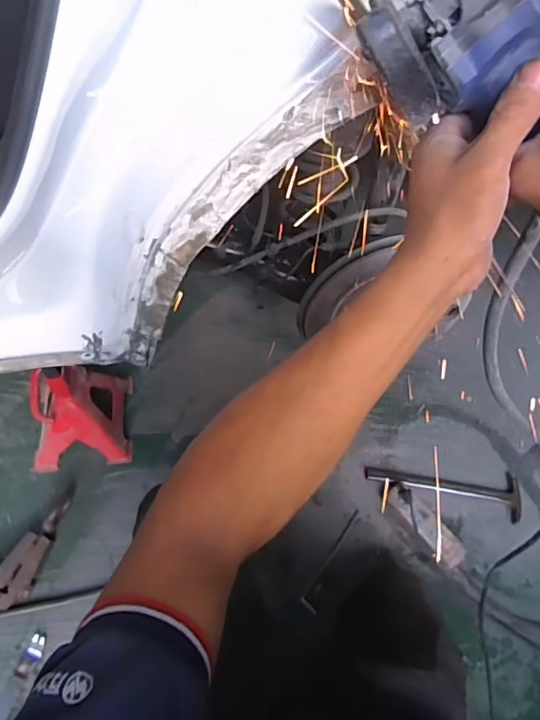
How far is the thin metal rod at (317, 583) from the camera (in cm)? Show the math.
Edge pixels: (355, 509), (310, 612)
True size ≈ 21.3 cm
Size in pixels = √((355 − 310)² + (612 − 509)²) = 112 px
Focal length ≈ 500 px
Depth = focal length × true size ÷ size in pixels = 500 × 21.3 ÷ 112 = 95.1 cm
